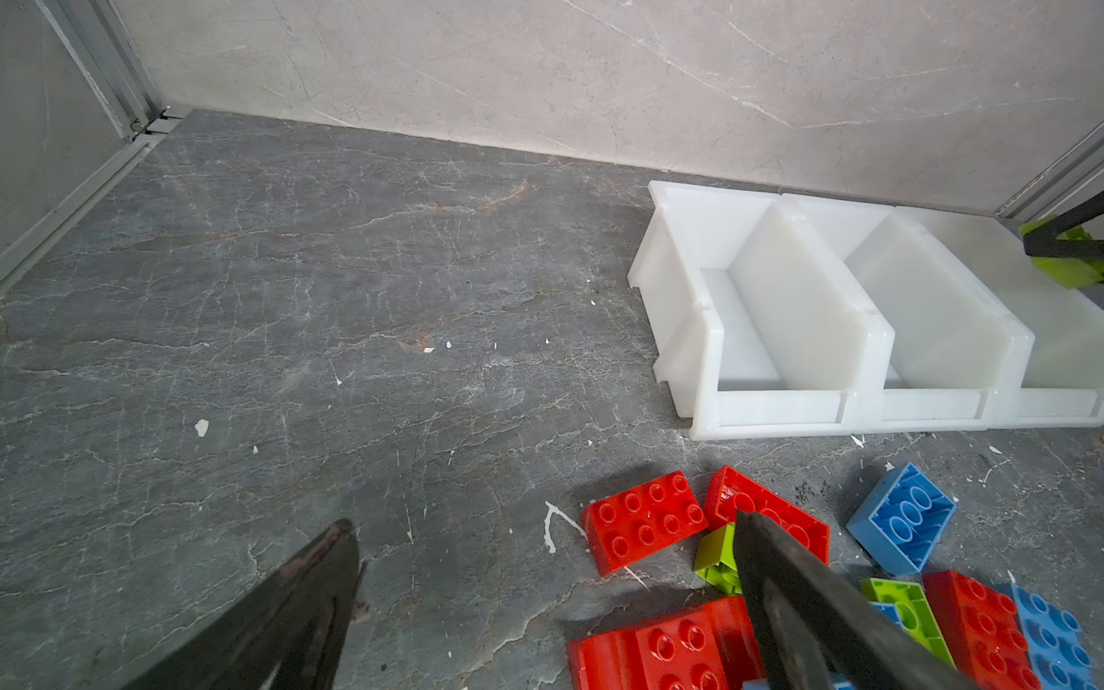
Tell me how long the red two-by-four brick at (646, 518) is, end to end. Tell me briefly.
I make the red two-by-four brick at (646, 518) about 6.6 cm.

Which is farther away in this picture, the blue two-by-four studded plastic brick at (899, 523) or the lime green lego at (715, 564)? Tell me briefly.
It's the blue two-by-four studded plastic brick.

